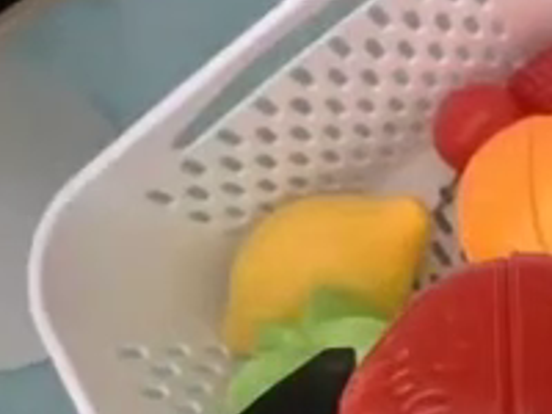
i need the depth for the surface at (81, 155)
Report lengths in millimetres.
The surface at (81, 155) sits about 276 mm away.
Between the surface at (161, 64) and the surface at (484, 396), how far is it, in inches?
I get 9.5 in.
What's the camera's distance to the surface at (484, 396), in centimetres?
Looks like 7.3 cm.
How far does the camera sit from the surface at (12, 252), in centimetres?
The camera is 24.4 cm from the surface at (12, 252).
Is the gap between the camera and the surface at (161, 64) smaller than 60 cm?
Yes
